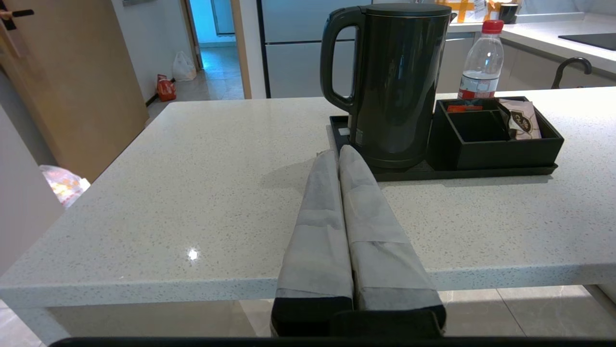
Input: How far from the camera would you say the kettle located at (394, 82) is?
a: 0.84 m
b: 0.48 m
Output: b
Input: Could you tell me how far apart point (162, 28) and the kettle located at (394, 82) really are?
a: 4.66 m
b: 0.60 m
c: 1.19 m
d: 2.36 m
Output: a
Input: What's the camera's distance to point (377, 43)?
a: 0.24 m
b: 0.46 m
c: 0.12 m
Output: b
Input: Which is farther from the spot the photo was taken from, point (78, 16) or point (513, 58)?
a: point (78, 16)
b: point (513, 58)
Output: a
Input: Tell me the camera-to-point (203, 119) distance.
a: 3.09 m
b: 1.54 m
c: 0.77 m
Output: c
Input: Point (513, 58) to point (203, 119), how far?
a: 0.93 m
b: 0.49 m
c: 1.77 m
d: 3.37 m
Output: c
